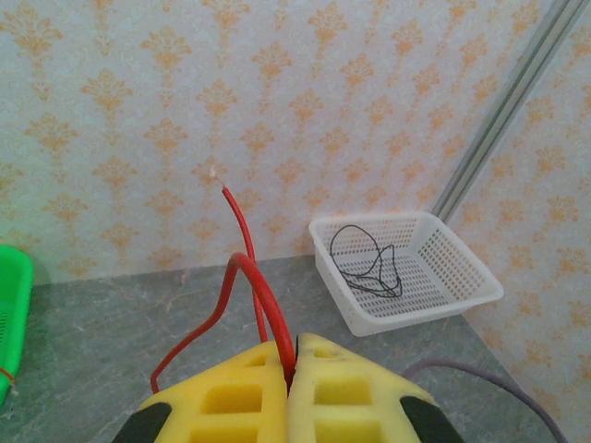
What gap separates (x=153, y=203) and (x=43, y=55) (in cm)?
25.0

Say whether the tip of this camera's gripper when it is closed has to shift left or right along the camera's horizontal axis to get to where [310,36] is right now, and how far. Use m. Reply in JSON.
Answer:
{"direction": "right", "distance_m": 0.026}

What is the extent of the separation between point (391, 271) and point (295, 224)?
0.846ft

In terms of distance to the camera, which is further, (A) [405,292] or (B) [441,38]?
(A) [405,292]

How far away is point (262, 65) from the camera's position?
0.510 meters

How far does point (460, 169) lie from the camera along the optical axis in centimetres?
80.3

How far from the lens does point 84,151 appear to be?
502 mm

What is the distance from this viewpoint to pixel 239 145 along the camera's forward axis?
0.583 meters

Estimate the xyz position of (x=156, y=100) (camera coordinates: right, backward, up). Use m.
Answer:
(-0.183, -0.492, 0.166)

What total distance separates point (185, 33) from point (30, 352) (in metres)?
0.500

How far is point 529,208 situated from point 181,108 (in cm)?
65.9

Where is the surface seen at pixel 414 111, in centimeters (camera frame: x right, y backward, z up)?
(22.5, -66.1, 20.3)

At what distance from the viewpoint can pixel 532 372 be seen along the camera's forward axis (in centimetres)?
71.3

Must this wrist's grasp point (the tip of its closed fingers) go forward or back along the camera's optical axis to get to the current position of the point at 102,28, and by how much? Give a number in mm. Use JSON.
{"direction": "forward", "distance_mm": 324}

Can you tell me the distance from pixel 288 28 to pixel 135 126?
9.90 inches

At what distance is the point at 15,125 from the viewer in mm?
451

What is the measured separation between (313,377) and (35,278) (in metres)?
0.691

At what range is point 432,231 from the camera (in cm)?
86.1

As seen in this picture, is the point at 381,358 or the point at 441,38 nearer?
the point at 441,38

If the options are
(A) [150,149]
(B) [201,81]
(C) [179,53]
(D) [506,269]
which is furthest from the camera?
(D) [506,269]

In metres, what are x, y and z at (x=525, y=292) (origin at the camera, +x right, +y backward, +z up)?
(0.467, -0.715, -0.139)

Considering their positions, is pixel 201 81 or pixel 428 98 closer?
pixel 201 81

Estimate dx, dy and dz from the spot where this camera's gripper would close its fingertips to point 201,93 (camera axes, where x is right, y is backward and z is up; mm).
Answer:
(-126, -414, 215)

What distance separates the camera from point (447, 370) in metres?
0.664

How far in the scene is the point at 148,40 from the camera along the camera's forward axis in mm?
441

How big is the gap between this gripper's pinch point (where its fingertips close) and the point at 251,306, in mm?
601

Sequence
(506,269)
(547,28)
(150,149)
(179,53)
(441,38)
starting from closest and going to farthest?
1. (179,53)
2. (150,149)
3. (441,38)
4. (547,28)
5. (506,269)
